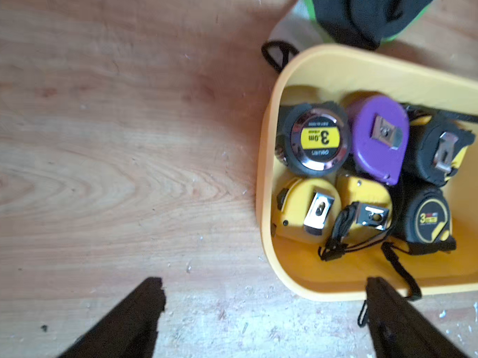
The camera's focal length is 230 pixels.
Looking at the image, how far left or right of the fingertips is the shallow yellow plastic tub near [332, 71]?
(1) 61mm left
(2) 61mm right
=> 2
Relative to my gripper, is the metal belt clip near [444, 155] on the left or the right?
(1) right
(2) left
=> 1
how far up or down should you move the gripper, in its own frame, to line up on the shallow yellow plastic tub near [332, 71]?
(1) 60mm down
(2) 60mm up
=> 2
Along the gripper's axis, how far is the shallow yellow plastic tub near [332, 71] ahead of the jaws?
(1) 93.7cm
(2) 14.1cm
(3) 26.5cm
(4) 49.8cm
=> 2
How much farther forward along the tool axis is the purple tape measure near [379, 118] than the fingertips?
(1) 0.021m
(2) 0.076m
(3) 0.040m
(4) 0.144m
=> 4
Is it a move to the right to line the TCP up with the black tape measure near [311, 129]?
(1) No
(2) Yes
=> 2
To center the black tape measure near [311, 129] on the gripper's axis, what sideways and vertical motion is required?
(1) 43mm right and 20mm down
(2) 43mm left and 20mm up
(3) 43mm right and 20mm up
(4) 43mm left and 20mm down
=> 3
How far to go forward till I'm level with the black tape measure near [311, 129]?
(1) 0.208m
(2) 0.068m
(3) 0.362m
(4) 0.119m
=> 4
